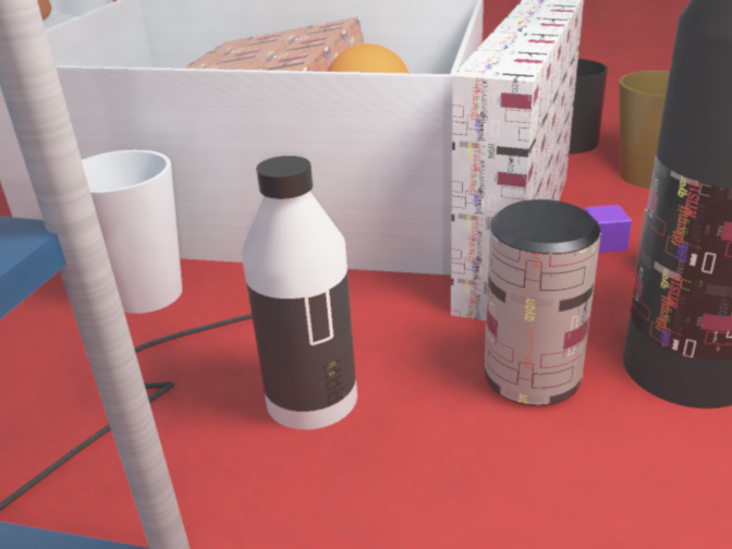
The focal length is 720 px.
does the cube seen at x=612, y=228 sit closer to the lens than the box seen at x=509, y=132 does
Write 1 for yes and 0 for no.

0

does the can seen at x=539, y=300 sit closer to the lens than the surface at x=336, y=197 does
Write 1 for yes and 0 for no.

1

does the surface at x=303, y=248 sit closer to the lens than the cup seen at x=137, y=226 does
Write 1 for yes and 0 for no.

1

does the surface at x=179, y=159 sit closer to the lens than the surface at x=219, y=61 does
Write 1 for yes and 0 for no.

1

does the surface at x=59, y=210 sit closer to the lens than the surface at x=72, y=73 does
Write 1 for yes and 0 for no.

1

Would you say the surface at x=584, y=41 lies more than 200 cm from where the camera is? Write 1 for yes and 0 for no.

0

